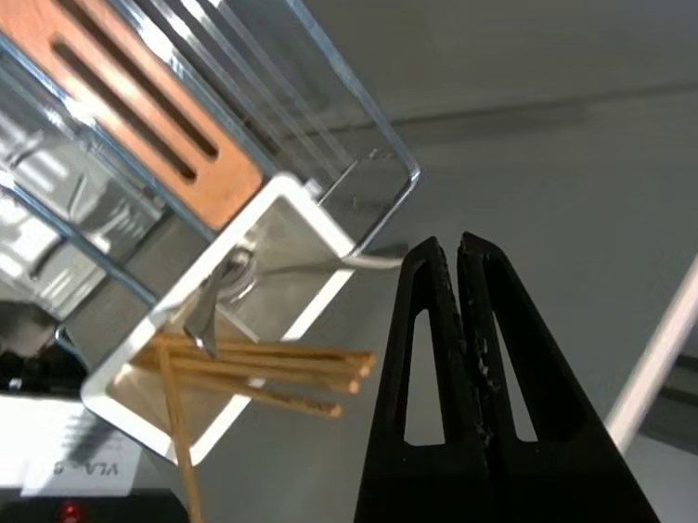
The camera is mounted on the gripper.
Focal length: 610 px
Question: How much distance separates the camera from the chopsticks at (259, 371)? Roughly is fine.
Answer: The chopsticks at (259, 371) sits about 13 inches away.

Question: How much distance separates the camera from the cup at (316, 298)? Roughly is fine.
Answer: The cup at (316, 298) sits about 14 inches away.

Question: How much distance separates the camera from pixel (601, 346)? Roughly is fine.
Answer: Pixel (601, 346) sits about 10 inches away.

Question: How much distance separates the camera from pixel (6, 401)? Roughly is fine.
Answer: Pixel (6, 401) sits about 23 inches away.

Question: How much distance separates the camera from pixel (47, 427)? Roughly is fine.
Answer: Pixel (47, 427) sits about 24 inches away.

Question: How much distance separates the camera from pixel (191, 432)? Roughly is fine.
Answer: Pixel (191, 432) sits about 13 inches away.

